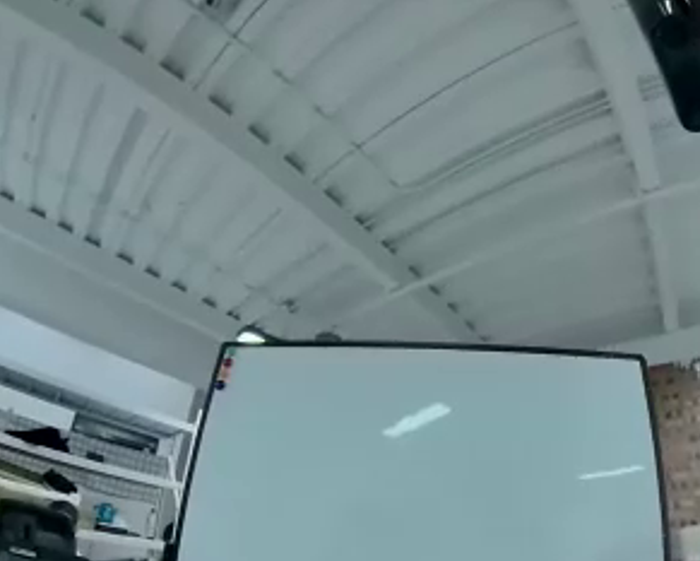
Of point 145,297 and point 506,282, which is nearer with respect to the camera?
point 506,282

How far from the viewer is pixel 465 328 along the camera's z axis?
8.827 feet

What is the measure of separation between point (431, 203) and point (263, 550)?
1.77 m

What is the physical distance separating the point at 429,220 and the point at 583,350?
4.488 ft

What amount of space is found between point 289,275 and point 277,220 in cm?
48.6

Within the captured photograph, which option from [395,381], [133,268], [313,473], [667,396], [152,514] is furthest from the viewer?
[133,268]

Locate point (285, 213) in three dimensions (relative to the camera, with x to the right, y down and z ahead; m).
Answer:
(-0.370, -0.390, 2.199)

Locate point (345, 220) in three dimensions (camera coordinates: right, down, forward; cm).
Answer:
(-2.8, -32.8, 208.0)

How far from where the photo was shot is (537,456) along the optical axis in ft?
2.13

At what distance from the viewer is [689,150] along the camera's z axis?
52.65 inches

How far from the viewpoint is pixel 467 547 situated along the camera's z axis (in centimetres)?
55.8

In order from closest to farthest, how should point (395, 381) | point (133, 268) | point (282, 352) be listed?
point (395, 381), point (282, 352), point (133, 268)

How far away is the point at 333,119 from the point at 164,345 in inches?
95.01

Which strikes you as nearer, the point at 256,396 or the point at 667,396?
the point at 256,396

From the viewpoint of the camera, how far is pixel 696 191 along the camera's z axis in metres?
1.40

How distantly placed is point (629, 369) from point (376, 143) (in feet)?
4.76

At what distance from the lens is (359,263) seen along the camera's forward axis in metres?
2.14

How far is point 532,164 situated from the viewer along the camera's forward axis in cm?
167.2

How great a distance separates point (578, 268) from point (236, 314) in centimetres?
258.5

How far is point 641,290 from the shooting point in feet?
6.67

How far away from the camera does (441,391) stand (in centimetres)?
80.1

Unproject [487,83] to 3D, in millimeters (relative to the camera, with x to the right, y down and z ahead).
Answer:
(520, -840, 1457)

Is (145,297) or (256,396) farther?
(145,297)
